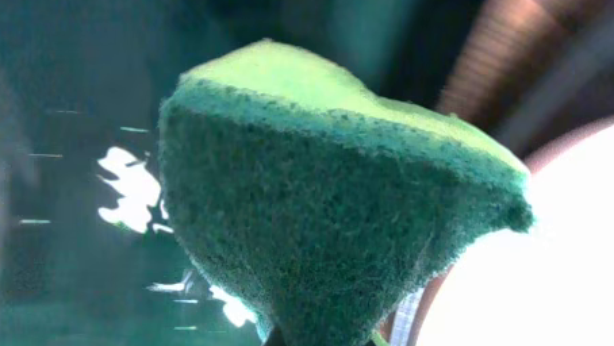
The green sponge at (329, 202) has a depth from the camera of 7cm.
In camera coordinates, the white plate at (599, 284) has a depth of 21cm.
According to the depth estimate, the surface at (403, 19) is 15cm from the camera.
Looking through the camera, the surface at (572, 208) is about 19cm away.
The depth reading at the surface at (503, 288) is 20cm.
